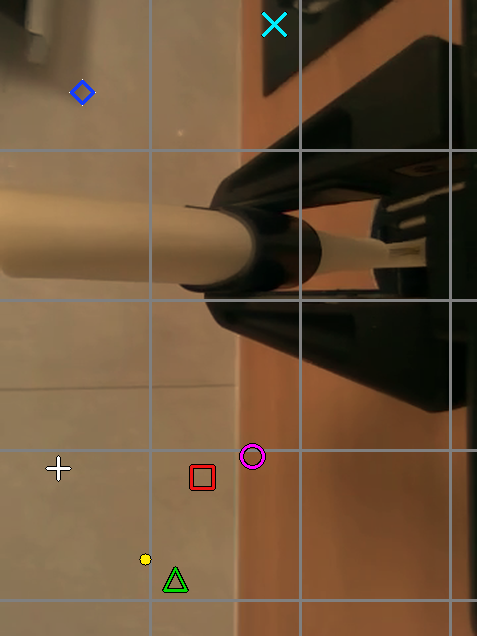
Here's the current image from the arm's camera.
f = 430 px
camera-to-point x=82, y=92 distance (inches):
26
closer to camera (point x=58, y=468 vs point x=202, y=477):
point x=58, y=468
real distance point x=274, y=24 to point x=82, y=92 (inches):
15
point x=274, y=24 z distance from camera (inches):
30
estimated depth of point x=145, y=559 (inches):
26
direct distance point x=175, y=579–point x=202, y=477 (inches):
6
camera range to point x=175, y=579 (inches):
27
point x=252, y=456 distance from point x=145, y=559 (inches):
8
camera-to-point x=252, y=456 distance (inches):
27
